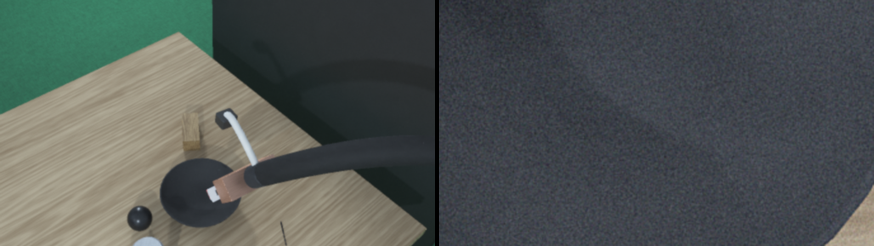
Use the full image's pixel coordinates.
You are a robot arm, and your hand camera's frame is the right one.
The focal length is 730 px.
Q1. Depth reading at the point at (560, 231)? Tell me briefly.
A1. Measured from the camera, the point at (560, 231) is 26.0 centimeters away.

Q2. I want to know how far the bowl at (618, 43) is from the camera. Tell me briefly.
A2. The distance from the camera to the bowl at (618, 43) is 27.2 centimeters.

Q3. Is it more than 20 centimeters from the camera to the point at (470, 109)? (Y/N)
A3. Y.

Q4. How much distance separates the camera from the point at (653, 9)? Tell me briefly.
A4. The z-distance from the camera to the point at (653, 9) is 27.0 centimeters.

